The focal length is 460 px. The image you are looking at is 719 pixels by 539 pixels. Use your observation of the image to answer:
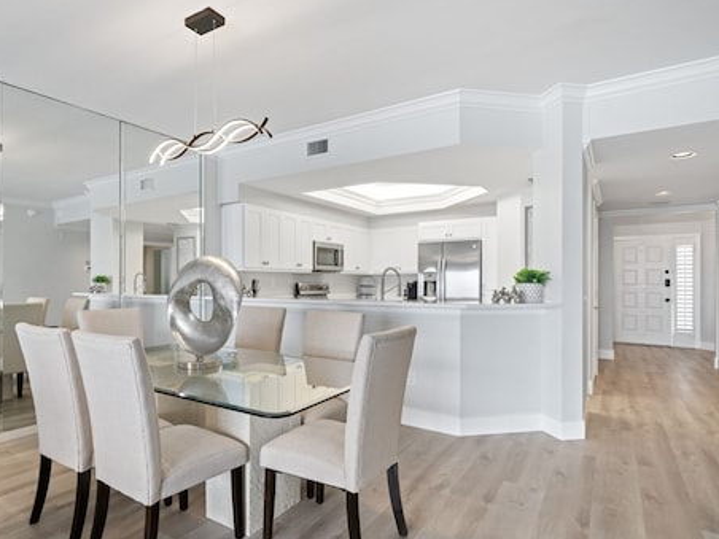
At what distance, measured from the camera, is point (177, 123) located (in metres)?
4.06

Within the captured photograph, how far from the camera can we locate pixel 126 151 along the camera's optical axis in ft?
13.5

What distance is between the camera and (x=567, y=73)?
3.30 m

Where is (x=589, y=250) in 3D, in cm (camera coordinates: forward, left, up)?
(462, -218, 18)

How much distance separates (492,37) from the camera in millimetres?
2796

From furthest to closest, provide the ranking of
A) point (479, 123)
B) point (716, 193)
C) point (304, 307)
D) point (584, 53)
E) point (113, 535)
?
1. point (716, 193)
2. point (304, 307)
3. point (479, 123)
4. point (584, 53)
5. point (113, 535)

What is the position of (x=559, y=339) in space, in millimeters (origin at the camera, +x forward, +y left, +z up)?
(3589, -1487, -531)

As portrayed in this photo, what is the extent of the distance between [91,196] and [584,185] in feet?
13.7

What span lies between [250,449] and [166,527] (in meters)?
0.55

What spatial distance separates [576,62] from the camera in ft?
10.3

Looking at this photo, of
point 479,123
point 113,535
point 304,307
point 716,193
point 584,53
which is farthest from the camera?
point 716,193

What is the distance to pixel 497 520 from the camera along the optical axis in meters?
2.28

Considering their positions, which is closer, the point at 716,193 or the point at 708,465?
the point at 708,465

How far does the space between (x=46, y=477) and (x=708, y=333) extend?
967 centimetres

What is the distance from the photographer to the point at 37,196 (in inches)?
141

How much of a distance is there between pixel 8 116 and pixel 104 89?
2.44 ft

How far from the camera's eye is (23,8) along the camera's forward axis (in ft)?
7.58

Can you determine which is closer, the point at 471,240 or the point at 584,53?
the point at 584,53

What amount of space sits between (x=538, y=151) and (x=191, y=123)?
2955 millimetres

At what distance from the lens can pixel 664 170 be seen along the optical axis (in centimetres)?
469

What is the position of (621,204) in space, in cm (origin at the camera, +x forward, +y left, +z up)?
(677, -362, 90)

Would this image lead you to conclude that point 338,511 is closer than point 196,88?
Yes

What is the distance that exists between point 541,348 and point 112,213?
3865mm
